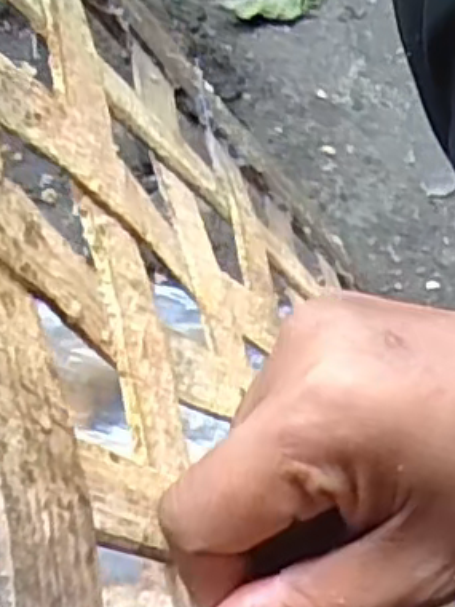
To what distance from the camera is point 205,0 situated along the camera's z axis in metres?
0.825

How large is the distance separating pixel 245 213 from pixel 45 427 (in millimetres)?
276

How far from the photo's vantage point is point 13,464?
17.8cm

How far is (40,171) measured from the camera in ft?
0.893

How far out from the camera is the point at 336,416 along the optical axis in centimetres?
19.2

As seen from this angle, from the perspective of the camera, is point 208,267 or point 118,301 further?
point 208,267

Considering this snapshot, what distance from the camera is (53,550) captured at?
178mm

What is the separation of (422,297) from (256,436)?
1.661 feet

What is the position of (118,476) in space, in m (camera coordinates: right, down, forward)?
(-0.025, 0.040, 0.221)

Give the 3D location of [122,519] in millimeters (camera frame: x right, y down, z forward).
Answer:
(-23, 48, 214)

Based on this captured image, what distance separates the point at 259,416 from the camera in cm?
20.2

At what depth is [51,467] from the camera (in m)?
0.189

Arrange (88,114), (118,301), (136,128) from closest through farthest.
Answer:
(118,301) → (88,114) → (136,128)

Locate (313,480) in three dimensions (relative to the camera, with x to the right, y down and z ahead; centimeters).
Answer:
(1.8, 3.6, 19.5)

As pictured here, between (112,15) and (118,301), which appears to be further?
(112,15)

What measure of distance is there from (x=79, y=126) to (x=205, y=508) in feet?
0.490

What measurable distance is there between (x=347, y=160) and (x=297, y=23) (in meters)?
0.153

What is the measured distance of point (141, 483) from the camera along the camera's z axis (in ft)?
0.750

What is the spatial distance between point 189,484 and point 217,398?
11.5 cm

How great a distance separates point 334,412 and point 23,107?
138mm

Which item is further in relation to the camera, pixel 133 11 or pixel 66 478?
pixel 133 11

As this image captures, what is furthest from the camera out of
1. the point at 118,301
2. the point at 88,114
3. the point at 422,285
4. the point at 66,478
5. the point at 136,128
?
the point at 422,285

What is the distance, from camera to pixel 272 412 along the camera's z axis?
19.9 cm
